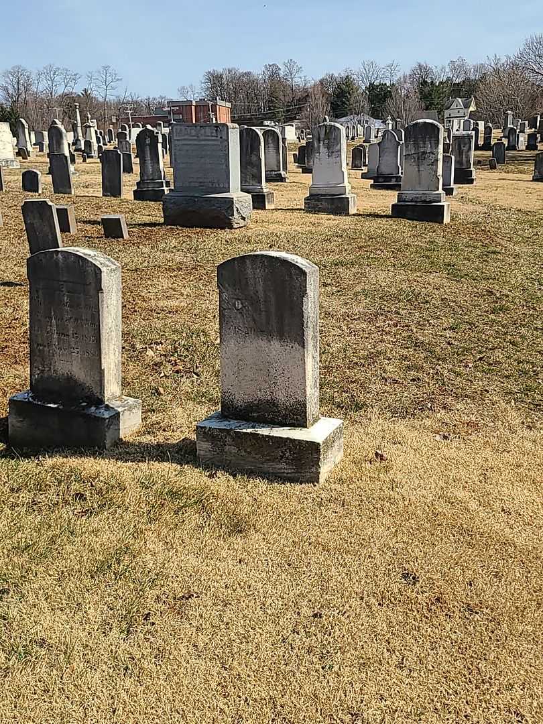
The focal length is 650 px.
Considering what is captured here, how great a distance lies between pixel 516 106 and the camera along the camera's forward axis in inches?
2411

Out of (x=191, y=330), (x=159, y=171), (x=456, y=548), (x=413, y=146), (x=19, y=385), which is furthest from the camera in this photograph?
(x=159, y=171)

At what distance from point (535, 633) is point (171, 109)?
7301cm

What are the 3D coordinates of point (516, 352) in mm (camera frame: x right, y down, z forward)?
(2616, -97, 6977)

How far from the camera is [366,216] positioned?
15.5m

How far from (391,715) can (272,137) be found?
22.0 meters

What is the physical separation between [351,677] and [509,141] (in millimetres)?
44504

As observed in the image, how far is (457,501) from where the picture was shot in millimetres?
4098

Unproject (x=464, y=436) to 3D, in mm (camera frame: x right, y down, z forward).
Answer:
(1501, 580, 5070)

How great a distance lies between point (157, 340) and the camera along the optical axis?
716 cm

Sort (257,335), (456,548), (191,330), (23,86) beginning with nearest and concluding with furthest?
(456,548)
(257,335)
(191,330)
(23,86)

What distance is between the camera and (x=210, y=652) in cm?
288

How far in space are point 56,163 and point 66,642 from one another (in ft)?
50.5

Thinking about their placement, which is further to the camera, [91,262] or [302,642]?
[91,262]

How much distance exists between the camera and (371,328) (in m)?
7.71

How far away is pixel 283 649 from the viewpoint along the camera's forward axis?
291cm

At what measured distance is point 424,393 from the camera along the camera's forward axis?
595 cm

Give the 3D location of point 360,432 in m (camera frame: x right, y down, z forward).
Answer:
(0.70, 0.55, 5.11)

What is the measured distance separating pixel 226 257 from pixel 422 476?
6.82 m

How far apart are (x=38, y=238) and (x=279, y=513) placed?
7.39m

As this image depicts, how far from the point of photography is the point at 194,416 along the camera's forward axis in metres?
5.38

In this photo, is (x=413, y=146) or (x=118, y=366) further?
(x=413, y=146)
